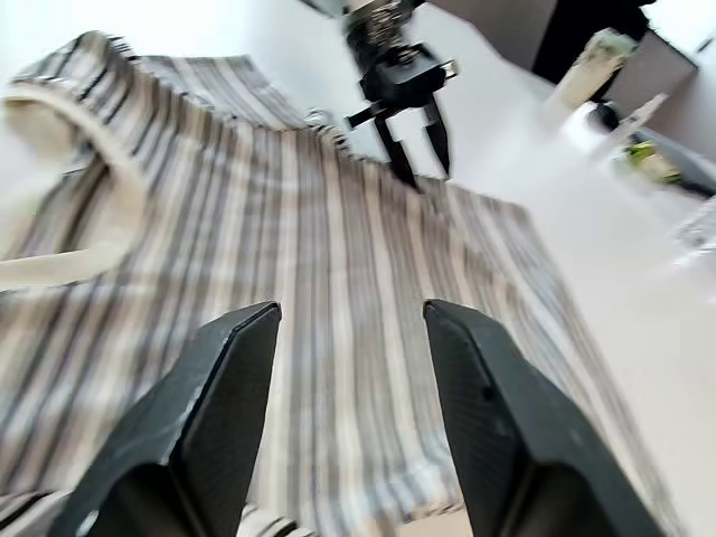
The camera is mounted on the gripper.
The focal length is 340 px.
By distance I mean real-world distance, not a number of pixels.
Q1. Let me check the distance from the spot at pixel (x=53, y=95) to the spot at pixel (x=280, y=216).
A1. The distance separating the spot at pixel (x=53, y=95) and the spot at pixel (x=280, y=216) is roughly 17.2 cm.

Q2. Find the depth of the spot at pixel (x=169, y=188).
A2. The depth of the spot at pixel (x=169, y=188) is 23.1 cm.

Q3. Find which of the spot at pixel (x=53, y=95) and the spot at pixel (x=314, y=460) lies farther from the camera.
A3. For the spot at pixel (x=53, y=95) versus the spot at pixel (x=314, y=460), the deeper object is the spot at pixel (x=53, y=95).

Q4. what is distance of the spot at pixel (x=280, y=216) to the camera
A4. The z-distance from the camera to the spot at pixel (x=280, y=216) is 25.6 cm.

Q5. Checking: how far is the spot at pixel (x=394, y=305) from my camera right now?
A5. The photo places the spot at pixel (x=394, y=305) at a depth of 24.9 cm.

